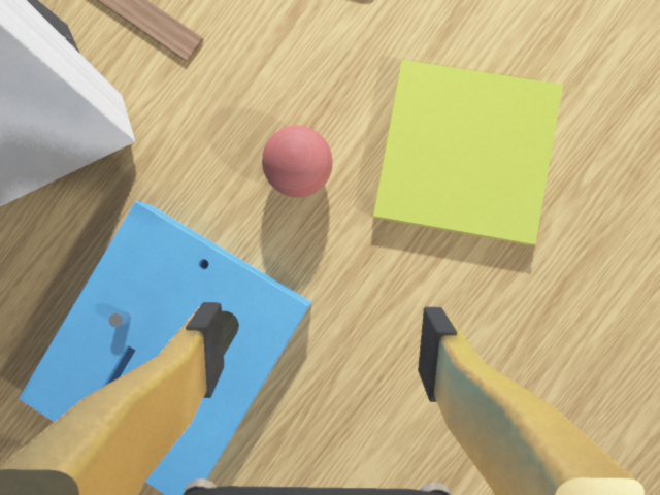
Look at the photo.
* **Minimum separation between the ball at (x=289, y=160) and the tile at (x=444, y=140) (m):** 0.029
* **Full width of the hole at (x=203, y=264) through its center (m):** 0.006
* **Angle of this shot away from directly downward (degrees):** 4
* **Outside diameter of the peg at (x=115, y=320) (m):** 0.008
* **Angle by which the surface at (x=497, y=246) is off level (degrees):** 0
